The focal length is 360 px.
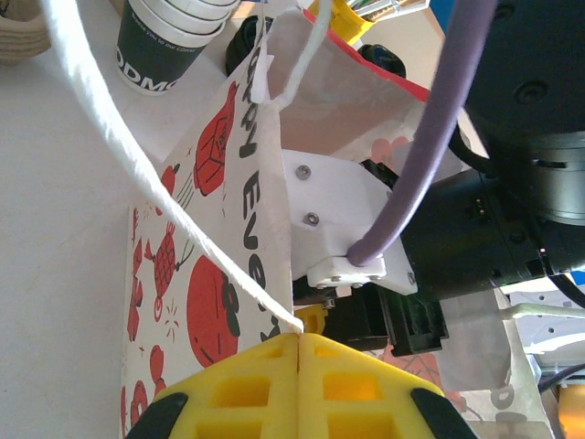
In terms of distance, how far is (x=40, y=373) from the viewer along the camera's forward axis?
0.26 m

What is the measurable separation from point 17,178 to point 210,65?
26.7cm

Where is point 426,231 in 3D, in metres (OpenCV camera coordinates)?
(0.060, 0.006, 0.160)

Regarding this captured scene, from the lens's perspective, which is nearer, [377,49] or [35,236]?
[35,236]

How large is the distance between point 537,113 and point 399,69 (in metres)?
0.48

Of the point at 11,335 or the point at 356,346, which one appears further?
the point at 11,335

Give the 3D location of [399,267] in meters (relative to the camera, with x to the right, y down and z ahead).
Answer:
(0.046, 0.021, 0.154)

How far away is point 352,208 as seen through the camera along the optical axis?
0.14m

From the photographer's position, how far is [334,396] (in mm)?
71

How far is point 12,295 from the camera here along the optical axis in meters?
0.26

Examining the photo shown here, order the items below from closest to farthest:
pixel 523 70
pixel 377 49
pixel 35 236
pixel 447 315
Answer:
pixel 523 70 < pixel 447 315 < pixel 35 236 < pixel 377 49

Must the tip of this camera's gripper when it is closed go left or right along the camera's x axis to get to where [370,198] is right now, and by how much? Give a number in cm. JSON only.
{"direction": "right", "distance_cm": 3.0}

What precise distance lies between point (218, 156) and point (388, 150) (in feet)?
0.38

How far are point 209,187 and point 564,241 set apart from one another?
0.469ft

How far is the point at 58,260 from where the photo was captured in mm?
289

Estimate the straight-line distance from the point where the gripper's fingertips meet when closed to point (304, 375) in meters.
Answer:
0.03

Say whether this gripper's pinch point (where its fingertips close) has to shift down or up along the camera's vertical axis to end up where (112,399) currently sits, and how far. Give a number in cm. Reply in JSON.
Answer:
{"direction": "down", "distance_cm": 10.6}

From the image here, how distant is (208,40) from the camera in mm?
336

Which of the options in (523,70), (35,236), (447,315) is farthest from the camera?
(35,236)

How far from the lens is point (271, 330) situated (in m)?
0.11

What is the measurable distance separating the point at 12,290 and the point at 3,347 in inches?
1.59

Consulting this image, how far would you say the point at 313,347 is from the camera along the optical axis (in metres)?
0.08

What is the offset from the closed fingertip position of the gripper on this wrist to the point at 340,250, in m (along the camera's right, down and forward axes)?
(0.013, -0.026, 0.014)

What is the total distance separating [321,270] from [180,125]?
1.140 ft

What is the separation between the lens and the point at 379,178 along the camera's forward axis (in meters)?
0.19

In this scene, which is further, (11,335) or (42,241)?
(42,241)

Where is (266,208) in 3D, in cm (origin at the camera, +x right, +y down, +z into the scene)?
(-0.8, -0.3, 11.2)
